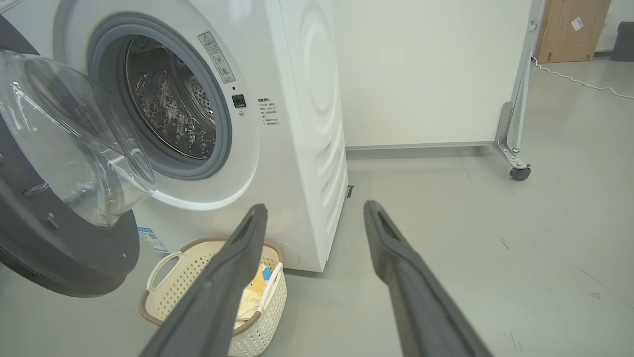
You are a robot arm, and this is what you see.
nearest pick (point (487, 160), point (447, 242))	point (447, 242)
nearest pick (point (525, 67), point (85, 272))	point (85, 272)
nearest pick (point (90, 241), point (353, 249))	point (90, 241)
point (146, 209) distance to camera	676 millimetres
